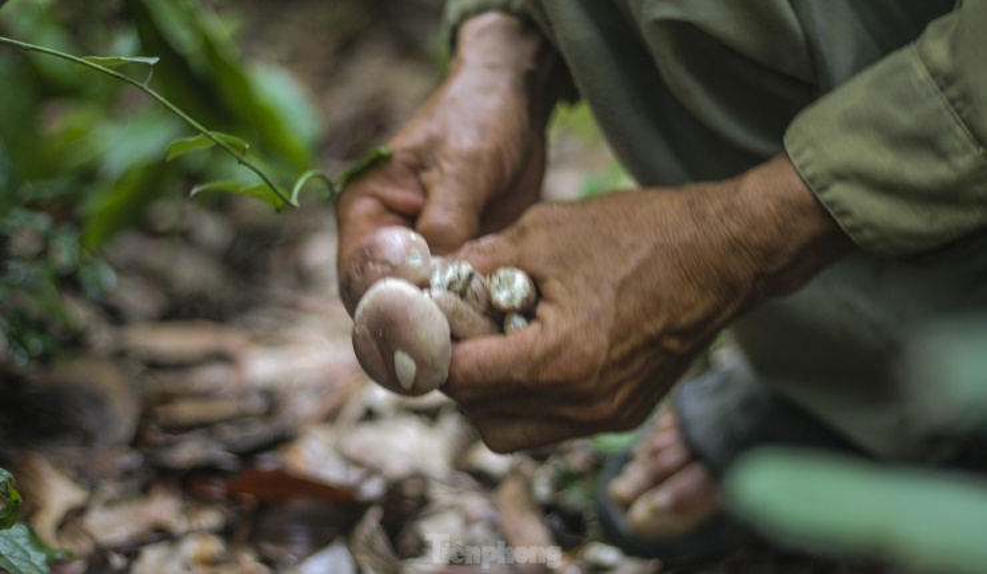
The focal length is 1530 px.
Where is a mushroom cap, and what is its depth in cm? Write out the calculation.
Pixel: (402, 338)
Endpoints: (376, 282), (427, 391)
Size in pixels = √((427 − 376)² + (391 − 282)²) = 120 px
Real size ≈ 6.3 cm
Depth = focal length × real size / size in pixels = 1530 × 6.3 / 120 = 80.3 cm
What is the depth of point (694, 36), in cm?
89.5
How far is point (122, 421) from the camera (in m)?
1.07
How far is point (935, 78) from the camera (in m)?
0.80
